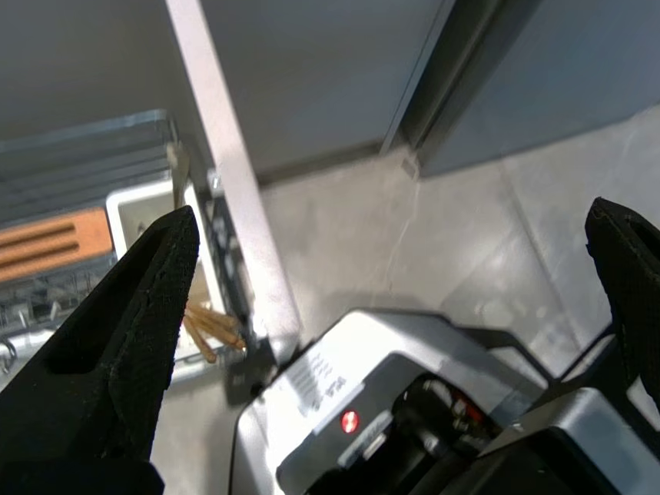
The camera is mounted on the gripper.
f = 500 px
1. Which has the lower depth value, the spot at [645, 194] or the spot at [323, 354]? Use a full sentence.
In the comparison between the spot at [645, 194] and the spot at [323, 354], the closer to the camera is the spot at [323, 354].
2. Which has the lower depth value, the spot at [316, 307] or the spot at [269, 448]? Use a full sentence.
In the comparison between the spot at [316, 307] and the spot at [269, 448], the closer to the camera is the spot at [269, 448].
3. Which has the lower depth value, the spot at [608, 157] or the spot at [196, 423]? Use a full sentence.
In the comparison between the spot at [608, 157] and the spot at [196, 423], the closer to the camera is the spot at [196, 423].
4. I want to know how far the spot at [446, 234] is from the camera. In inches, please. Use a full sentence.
Looking through the camera, the spot at [446, 234] is about 41.3 inches away.
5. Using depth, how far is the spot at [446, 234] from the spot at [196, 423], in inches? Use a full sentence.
Taking depth into account, the spot at [446, 234] and the spot at [196, 423] are 24.2 inches apart.
